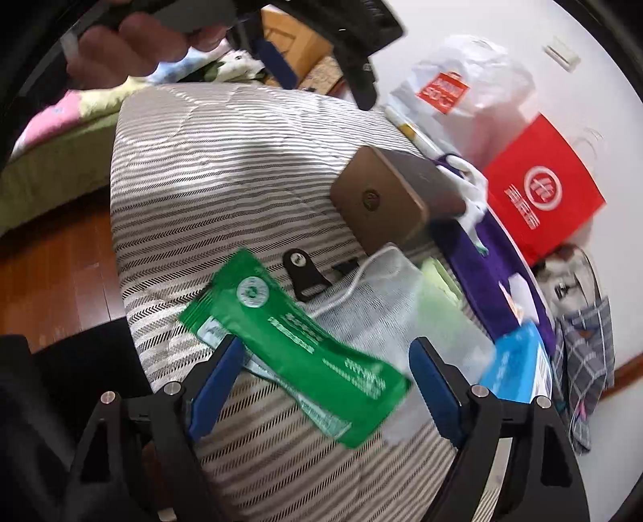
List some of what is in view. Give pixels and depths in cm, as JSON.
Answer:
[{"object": "green pouch", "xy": [297, 345], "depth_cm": 12.6}, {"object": "striped bed", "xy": [225, 176], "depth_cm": 17.8}]

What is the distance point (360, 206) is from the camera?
0.645ft

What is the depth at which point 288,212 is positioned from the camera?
18.9 cm

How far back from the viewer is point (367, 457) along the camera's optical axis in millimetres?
120

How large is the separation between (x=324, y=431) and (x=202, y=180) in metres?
0.19

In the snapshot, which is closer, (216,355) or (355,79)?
(216,355)

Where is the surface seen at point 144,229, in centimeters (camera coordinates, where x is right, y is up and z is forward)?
(-11.7, 2.8, 12.7)

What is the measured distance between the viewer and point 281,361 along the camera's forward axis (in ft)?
0.40

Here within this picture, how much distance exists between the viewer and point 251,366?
0.12 m

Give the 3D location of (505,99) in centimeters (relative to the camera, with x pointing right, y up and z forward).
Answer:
(35.6, 34.6, 30.3)

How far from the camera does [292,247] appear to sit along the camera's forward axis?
17.5cm

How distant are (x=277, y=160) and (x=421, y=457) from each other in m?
0.28

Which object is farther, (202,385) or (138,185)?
(138,185)

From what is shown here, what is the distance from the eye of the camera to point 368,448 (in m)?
0.12

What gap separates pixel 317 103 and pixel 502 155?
1.261ft

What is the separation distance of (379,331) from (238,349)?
0.305 feet

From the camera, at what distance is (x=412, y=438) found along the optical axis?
0.455 ft

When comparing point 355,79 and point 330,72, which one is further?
point 330,72
